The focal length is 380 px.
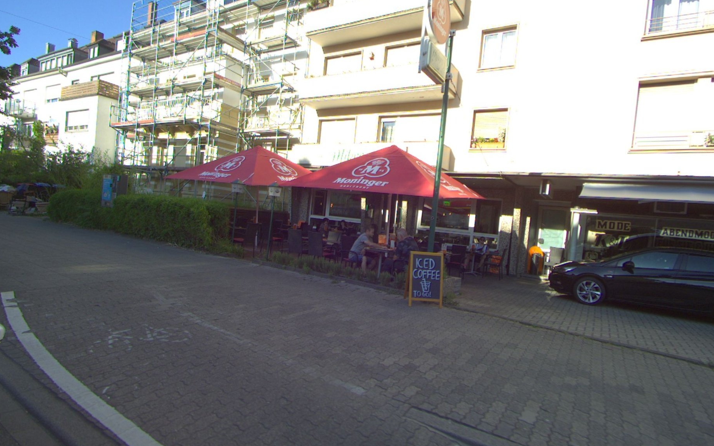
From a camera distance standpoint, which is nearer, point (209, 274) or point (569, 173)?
point (209, 274)

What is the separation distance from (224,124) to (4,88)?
8117 mm

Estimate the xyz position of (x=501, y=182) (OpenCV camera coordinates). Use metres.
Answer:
(4.96, -1.33, 13.07)

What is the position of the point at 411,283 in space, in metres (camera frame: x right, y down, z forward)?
(0.88, 0.94, 6.15)

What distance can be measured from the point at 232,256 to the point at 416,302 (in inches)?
209

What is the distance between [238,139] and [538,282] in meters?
15.6

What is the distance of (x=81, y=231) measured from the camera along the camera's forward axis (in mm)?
12748

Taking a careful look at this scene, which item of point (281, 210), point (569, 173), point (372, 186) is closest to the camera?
point (372, 186)

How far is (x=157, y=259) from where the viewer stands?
8.56 meters

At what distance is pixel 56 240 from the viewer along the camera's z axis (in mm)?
10316

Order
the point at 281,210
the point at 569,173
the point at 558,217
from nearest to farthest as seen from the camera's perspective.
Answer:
the point at 569,173 < the point at 558,217 < the point at 281,210

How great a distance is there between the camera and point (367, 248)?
815cm

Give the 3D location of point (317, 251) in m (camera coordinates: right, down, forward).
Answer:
(-0.91, 0.64, 8.94)

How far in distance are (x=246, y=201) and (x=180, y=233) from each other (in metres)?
9.56

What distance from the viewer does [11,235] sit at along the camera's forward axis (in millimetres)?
10371

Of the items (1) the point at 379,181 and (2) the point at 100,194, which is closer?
(1) the point at 379,181

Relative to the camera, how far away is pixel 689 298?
762cm

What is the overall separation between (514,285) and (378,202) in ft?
22.2

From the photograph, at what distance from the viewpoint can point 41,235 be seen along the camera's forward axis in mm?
11048

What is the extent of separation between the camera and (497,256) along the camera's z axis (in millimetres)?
13078

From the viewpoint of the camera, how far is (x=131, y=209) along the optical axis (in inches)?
455

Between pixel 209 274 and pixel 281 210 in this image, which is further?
pixel 281 210

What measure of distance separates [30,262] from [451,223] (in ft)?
63.8
